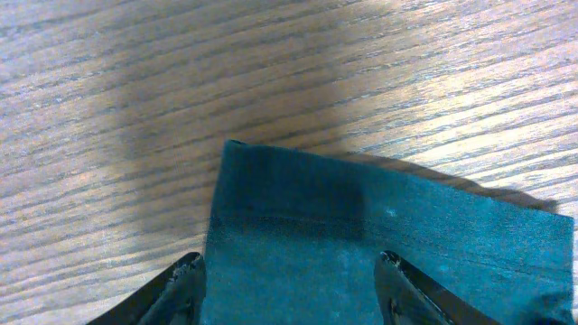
(1) Distance and direction, both horizontal and vertical, from the gripper's aim to the fabric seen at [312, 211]?
Solution: Right: 8 millimetres and up: 9 millimetres
(2) How far must the end effector move forward until its tips are level with the fabric?
Solution: 17 millimetres
